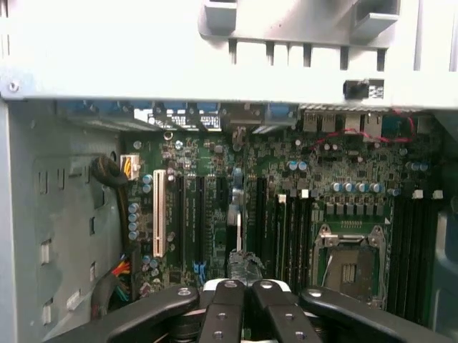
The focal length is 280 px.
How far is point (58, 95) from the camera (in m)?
0.133
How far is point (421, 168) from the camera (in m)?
0.284
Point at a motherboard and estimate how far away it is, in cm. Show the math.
Position in the image: (301, 196)
Endpoints: (129, 204), (399, 211)
Size in pixels = sqrt((399 - 129)^2 + (211 - 204)^2) = 270 px
Physical size ≈ 27.7 cm
Distance from the camera = focal length * physical size / size in pixels = 280 * 27.7 / 270 = 28.7 cm
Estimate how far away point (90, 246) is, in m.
0.228
